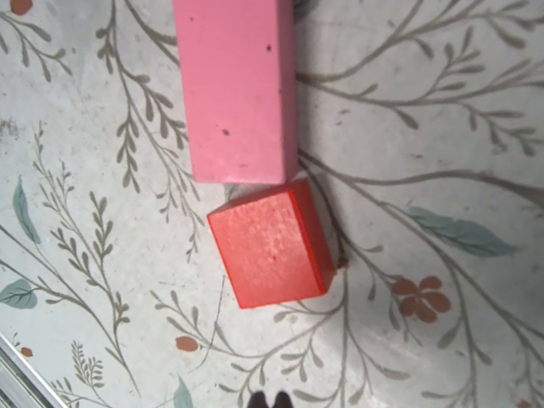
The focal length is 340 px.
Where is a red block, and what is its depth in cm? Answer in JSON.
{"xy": [269, 237], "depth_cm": 9.6}
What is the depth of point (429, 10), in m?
0.081
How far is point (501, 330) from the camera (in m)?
0.097
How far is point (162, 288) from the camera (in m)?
0.134
